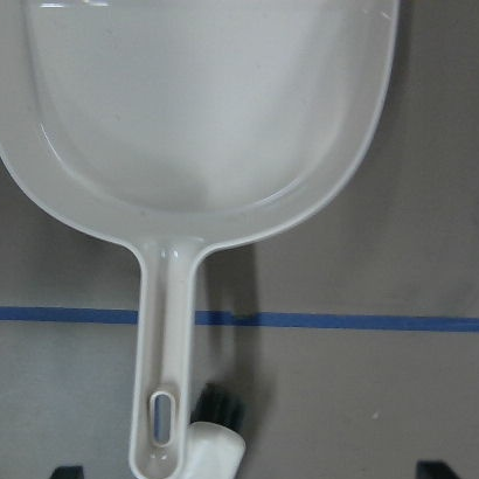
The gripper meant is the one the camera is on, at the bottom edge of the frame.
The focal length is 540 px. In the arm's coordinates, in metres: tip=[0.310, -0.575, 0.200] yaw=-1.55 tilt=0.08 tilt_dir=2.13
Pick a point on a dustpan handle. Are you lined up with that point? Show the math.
Dustpan handle: at (160, 423)
Where the gripper would land: (248, 322)
Gap right in the picture: about -0.052 m
Gap up in the picture: about -0.045 m
Picture right, in the arm's axes = (cos(yaw), sin(yaw)) = (cos(-1.55), sin(-1.55)) = (0.021, -1.000)
Picture up, in the arm's axes = (-sin(yaw), cos(yaw)) = (1.000, 0.021)
Move = gap right * picture right + gap up * picture up = -0.052 * (0.021, -1.000) + (-0.045) * (1.000, 0.021) = (-0.046, 0.051) m
Goal = tip + move = (0.310, -0.575) + (-0.046, 0.051) = (0.264, -0.524) m
Distance to move = sqrt((-0.046)^2 + 0.051^2) = 0.069 m
Lined up (within 0.02 m)? 0.069 >= 0.02, so no
